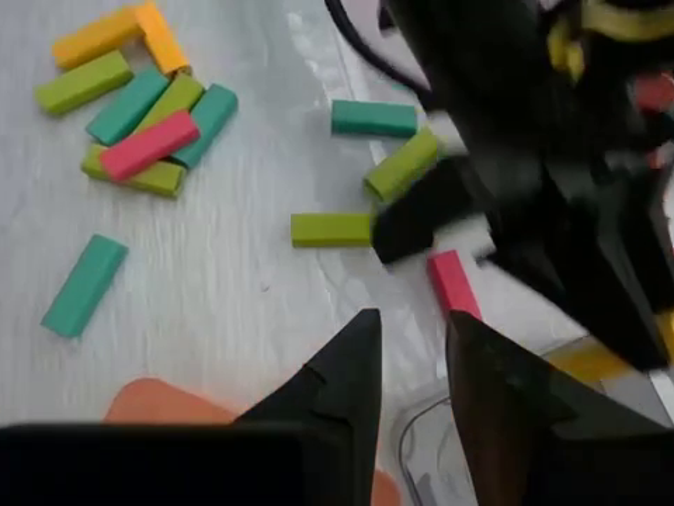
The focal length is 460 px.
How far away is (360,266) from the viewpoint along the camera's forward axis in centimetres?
38.0

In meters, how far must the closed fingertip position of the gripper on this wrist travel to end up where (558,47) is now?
0.139

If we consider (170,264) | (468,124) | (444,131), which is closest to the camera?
(468,124)

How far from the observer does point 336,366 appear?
0.244ft

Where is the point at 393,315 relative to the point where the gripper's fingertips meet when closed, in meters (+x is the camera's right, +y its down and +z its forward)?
(0.029, 0.032, 0.263)

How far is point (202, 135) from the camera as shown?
0.383 metres

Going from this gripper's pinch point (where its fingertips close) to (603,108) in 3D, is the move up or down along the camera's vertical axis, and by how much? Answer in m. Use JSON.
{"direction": "up", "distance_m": 0.076}

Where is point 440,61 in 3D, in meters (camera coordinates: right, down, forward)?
(0.045, -0.084, 0.196)

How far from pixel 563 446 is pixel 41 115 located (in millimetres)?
467

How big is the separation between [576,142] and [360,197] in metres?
0.238

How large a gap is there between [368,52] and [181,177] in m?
0.211

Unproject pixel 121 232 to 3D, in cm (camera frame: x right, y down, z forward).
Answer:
(-17.3, -1.6, 37.8)

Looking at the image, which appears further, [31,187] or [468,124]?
[31,187]

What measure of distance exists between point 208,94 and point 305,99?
8.4 cm

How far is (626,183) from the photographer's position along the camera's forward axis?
0.588 ft

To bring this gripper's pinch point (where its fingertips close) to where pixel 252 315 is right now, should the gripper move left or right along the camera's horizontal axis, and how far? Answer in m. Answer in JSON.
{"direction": "left", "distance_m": 0.085}

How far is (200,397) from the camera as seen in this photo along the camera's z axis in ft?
1.104

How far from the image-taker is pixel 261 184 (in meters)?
0.394

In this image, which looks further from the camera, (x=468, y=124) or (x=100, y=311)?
(x=100, y=311)

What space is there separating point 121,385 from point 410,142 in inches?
11.88

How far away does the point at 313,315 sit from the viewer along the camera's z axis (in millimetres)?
368

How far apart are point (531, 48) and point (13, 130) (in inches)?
16.24

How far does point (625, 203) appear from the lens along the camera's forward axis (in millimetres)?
178

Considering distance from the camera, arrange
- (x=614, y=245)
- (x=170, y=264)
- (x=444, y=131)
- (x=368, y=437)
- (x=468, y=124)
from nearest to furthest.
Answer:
1. (x=368, y=437)
2. (x=614, y=245)
3. (x=468, y=124)
4. (x=170, y=264)
5. (x=444, y=131)

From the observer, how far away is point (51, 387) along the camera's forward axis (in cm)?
34.6

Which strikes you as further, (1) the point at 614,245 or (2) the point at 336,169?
(2) the point at 336,169

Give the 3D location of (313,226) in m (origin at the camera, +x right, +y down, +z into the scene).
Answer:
(-0.018, -0.021, 0.372)
